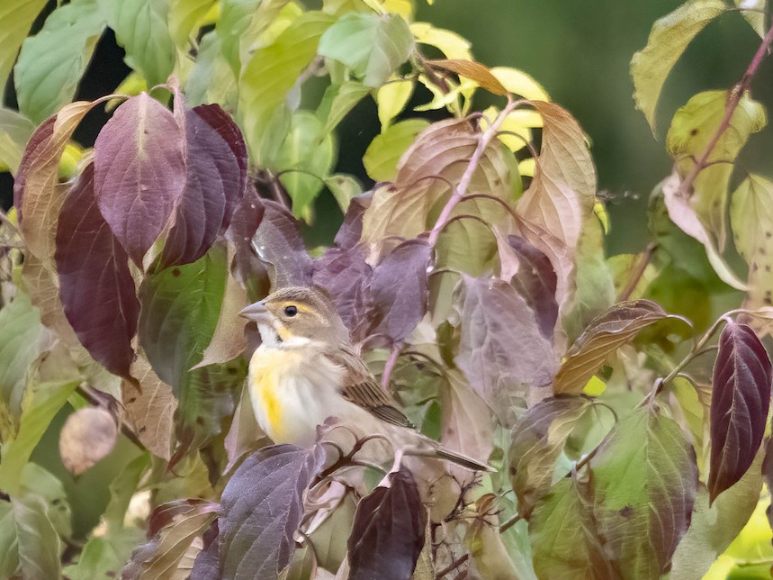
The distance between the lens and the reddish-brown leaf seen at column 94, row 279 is 763 mm.
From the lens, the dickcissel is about 945 mm away.
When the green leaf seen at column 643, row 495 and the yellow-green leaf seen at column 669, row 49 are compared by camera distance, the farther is the yellow-green leaf.
